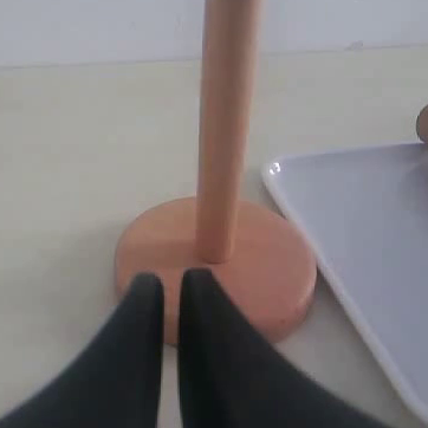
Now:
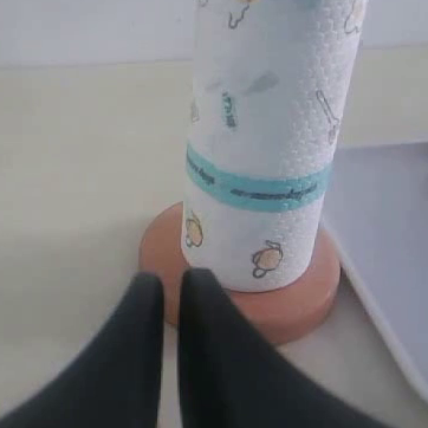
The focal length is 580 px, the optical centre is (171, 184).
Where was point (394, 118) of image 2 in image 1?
[370, 121]
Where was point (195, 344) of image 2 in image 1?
on the gripper
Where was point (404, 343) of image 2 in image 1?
[382, 342]
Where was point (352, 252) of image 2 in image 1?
[331, 252]
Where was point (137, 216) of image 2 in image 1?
[117, 218]
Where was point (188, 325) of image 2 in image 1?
on the gripper
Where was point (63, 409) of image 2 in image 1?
on the gripper
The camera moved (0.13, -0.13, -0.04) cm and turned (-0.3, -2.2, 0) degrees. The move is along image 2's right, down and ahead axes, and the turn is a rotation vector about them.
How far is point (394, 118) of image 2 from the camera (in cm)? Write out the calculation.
Match in image 1: (370, 121)
Lens distortion: small
With the camera's turn undone = (370, 121) rotated by (0.3, 2.2, 0) degrees = (395, 117)
Disparity in x = 395 - 394 = 1 px, too small to triangulate
Depth ≈ 57.7 cm
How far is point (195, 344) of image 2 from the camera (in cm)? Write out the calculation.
Match in image 1: it moves with the camera, so can't triangulate
Depth ≈ 9.3 cm
